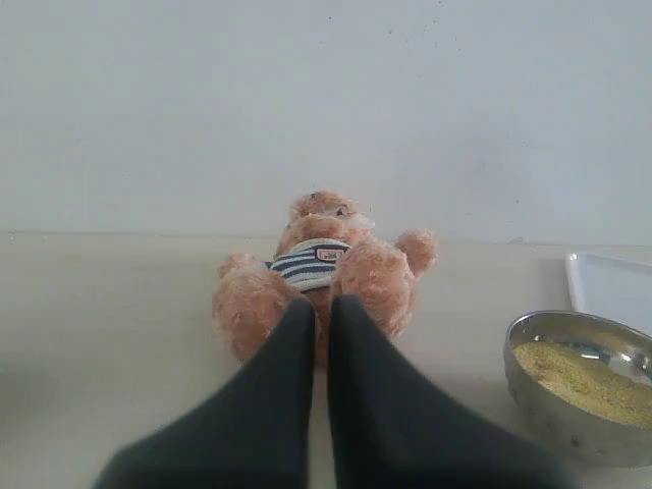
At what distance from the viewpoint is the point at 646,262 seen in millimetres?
690

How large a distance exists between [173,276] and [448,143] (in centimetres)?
38.2

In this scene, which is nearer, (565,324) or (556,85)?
(565,324)

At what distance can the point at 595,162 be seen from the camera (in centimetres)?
68.1

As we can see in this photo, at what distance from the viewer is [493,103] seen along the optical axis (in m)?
0.637

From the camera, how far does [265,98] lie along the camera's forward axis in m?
0.615

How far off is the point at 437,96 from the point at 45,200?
517mm

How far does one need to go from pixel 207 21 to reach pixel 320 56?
134mm

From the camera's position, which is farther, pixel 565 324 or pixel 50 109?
pixel 50 109

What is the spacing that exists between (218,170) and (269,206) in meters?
0.082

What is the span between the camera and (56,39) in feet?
1.874

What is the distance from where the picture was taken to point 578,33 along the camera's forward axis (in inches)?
23.78

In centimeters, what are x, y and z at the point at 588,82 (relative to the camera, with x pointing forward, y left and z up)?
(63.1, -32.9, 17.4)

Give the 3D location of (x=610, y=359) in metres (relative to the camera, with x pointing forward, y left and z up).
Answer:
(0.410, -0.232, -0.111)

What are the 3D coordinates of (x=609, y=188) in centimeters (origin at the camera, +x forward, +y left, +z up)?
(69.9, -39.4, 4.5)

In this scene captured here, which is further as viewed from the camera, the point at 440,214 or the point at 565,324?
the point at 440,214

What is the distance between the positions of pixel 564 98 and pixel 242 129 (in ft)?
1.338

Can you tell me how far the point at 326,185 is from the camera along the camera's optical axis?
669 mm

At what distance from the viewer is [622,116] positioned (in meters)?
0.654

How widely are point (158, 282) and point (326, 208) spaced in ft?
0.671

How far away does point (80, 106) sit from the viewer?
60.4 centimetres
